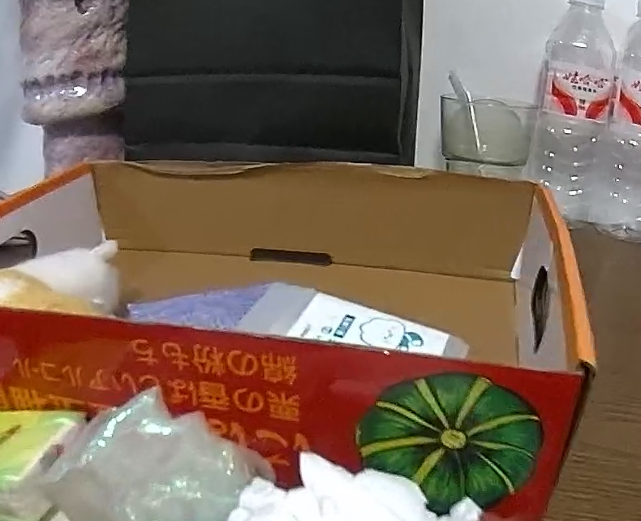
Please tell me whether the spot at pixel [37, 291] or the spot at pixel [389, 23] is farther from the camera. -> the spot at pixel [389, 23]
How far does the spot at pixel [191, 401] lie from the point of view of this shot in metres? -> 0.20 meters from the camera.
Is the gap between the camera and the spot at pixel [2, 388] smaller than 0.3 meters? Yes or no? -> yes
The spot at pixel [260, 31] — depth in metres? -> Estimated at 0.49 meters.
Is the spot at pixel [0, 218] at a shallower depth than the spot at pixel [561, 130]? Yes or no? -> yes
